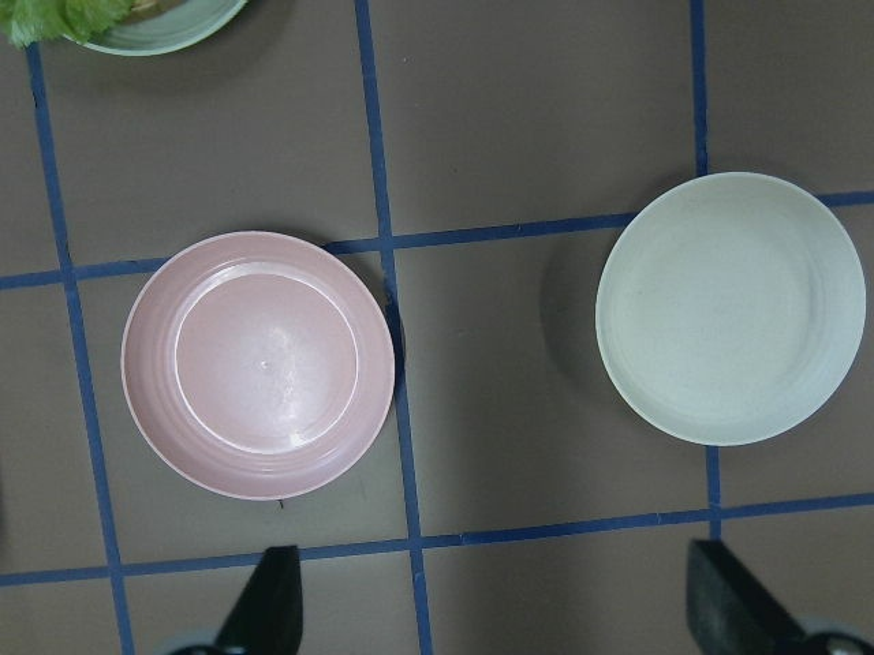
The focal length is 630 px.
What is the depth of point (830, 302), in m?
0.48
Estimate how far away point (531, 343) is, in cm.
49.3
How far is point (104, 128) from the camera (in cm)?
47.0
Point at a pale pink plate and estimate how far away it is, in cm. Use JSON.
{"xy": [260, 355], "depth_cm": 49.0}
